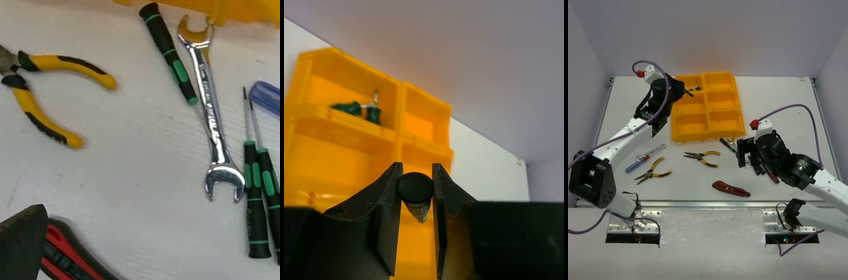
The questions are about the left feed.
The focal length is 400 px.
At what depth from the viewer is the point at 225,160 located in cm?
33.6

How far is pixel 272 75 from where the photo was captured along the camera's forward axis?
0.345 meters

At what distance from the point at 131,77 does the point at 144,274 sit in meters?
0.174

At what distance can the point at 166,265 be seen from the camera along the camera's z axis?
333 millimetres

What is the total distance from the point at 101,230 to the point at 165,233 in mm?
56

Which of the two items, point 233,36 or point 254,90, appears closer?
point 254,90

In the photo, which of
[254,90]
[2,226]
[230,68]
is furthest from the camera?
[230,68]

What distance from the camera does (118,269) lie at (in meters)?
0.338

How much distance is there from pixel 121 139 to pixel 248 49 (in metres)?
0.139

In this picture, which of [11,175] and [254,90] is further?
[11,175]

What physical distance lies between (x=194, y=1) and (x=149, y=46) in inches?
2.21

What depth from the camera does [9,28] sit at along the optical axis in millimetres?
386

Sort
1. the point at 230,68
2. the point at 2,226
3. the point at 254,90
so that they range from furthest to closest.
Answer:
the point at 230,68, the point at 254,90, the point at 2,226

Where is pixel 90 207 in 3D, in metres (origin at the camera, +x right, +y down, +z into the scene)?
(-0.043, 0.059, 0.349)

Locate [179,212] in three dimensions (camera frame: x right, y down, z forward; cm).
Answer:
(3.4, 6.3, 33.8)

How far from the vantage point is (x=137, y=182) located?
1.138ft

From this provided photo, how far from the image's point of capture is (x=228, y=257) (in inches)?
12.85

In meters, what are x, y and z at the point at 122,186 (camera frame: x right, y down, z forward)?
(-0.015, 0.040, 0.348)

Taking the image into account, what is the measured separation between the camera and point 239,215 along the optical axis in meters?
0.330

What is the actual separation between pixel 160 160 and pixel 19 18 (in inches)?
7.51

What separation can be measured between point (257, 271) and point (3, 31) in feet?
1.039

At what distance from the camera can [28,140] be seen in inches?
14.43

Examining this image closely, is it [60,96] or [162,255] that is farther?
[60,96]
